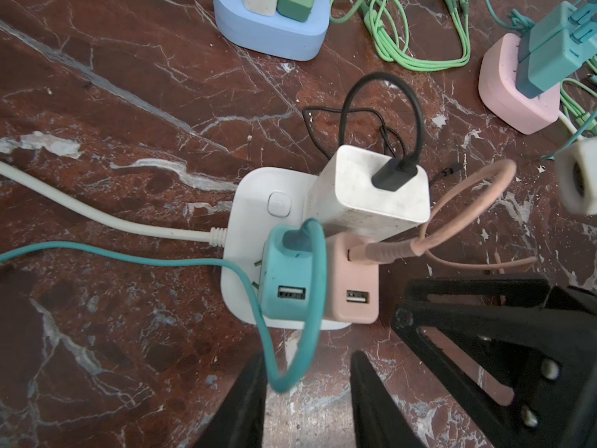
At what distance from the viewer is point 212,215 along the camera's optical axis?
0.612ft

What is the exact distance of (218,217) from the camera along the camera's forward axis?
187 millimetres

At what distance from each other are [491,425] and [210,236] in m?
0.18

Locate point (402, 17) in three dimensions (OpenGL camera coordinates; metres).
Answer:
(0.125, 0.230, -0.293)

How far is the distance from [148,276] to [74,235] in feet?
0.16

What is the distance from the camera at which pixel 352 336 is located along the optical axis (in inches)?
7.60

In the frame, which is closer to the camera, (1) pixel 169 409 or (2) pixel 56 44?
(1) pixel 169 409

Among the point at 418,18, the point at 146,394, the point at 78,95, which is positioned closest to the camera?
the point at 146,394

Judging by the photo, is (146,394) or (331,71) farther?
(331,71)

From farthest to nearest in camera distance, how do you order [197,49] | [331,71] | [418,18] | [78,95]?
[418,18]
[331,71]
[197,49]
[78,95]

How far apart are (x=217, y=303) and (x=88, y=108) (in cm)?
15.5

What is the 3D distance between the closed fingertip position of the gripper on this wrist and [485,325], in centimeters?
8.2

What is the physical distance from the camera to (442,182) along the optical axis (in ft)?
0.83

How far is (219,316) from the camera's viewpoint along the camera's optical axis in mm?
173

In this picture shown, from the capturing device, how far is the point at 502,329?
0.342 ft

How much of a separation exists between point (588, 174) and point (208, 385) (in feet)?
0.73

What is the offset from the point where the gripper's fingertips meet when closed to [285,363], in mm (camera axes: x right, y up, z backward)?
(-12, -40, -82)

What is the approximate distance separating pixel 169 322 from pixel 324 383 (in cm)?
11.3

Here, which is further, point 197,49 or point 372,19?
point 372,19

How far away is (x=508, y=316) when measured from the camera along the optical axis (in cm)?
10.6

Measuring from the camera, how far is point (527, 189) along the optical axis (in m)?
0.29

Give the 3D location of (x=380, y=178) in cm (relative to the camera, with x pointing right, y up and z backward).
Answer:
(3.9, 2.0, -11.8)

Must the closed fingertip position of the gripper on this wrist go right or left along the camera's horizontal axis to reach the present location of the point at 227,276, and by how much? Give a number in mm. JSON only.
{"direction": "left", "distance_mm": 46}

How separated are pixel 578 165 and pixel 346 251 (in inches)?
4.20

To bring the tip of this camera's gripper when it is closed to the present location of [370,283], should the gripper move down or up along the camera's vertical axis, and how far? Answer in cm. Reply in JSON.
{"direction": "up", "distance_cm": 2.3}

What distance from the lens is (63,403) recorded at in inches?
5.66

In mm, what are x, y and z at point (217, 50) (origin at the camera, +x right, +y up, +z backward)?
(-68, 138, -217)
